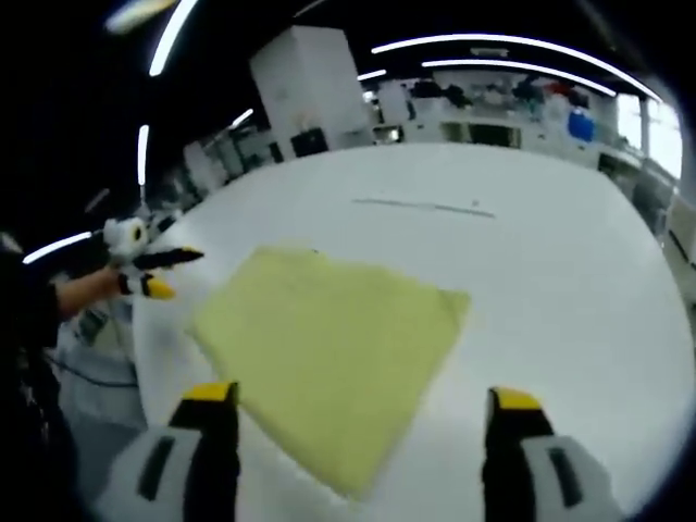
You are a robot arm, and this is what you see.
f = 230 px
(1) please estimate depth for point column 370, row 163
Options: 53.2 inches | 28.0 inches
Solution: 28.0 inches
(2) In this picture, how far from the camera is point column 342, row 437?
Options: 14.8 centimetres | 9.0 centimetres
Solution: 14.8 centimetres
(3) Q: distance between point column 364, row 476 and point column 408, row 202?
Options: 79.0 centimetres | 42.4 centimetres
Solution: 42.4 centimetres
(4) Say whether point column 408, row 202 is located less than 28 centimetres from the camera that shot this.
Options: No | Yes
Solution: No
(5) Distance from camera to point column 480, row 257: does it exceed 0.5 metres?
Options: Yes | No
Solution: No
